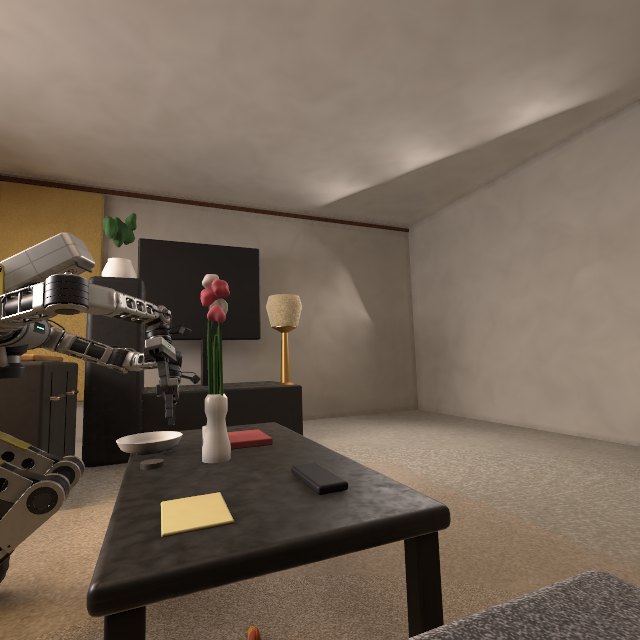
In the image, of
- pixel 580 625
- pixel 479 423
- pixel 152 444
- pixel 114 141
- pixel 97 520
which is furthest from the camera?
pixel 479 423

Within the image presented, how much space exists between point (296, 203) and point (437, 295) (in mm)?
2213

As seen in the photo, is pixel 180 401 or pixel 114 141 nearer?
pixel 180 401

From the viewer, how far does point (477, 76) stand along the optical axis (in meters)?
2.680

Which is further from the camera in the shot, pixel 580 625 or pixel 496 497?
pixel 496 497

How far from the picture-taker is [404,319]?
5.509 meters

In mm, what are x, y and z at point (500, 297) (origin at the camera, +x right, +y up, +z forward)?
(1976, 246, 4152)

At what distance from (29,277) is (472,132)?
3.483 metres

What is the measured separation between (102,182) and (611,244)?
489.6 cm

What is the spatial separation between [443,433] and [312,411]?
171.4 centimetres

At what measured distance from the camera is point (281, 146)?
3.476 metres

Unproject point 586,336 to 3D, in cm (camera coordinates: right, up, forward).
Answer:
(232.8, -14.4, 331.2)

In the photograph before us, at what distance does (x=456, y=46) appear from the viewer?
7.923ft

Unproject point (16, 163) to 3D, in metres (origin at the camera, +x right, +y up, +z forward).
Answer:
(-2.902, 1.497, 3.626)

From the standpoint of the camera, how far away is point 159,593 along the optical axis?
1.854ft

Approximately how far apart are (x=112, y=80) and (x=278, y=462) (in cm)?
285.6

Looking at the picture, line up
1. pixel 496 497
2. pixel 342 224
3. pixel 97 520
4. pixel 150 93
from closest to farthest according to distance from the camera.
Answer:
1. pixel 97 520
2. pixel 496 497
3. pixel 150 93
4. pixel 342 224

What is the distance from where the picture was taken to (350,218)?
5297 millimetres

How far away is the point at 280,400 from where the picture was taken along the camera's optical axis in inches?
135.04

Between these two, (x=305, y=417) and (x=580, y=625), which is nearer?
(x=580, y=625)

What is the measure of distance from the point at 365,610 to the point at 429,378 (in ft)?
14.246

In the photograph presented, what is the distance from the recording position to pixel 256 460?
1198mm

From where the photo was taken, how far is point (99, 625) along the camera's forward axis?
1071mm
